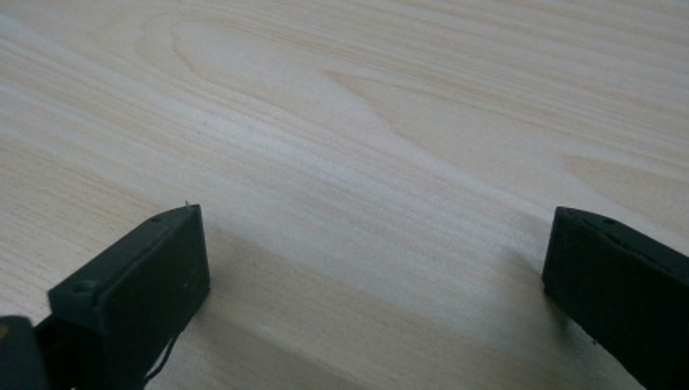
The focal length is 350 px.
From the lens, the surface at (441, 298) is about 9.7 cm away.
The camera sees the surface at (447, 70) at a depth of 13.5 cm.
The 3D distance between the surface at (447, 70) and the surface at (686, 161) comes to 8.4 cm.
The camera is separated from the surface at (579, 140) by 12.0 cm.
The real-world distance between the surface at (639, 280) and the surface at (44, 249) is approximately 14.5 cm.
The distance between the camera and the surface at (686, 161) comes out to 11.6 cm.
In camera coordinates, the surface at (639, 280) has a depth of 6.1 cm.
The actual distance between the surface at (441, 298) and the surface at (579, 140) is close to 7.6 cm.
